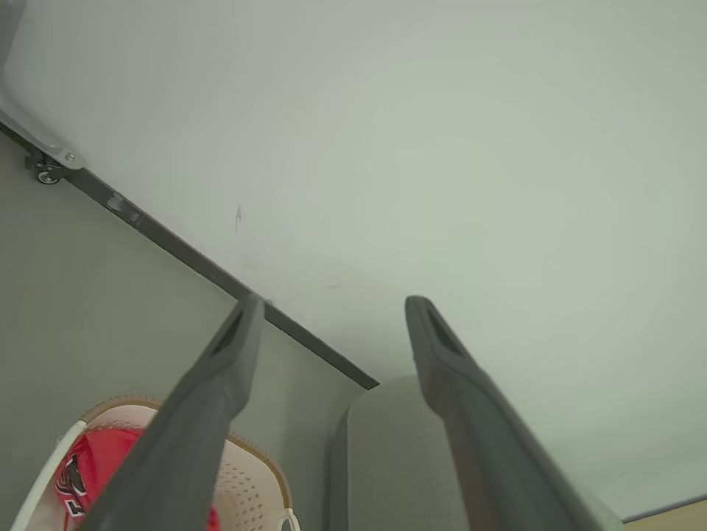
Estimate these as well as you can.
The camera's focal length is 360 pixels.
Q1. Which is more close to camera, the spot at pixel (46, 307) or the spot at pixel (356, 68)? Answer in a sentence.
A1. The spot at pixel (46, 307) is closer.

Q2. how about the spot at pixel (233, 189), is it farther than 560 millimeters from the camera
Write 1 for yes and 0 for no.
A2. 1

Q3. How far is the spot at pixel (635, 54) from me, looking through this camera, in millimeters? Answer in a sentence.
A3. That's 609 millimeters.

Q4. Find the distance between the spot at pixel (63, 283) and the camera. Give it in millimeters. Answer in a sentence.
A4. It's 569 millimeters away.

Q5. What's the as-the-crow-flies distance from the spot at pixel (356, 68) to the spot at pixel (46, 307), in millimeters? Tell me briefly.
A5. 643 millimeters

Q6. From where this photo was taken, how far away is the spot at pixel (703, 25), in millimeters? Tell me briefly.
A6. Depth: 579 millimeters.

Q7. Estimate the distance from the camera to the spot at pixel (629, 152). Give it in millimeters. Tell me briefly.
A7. Roughly 696 millimeters from the viewpoint.

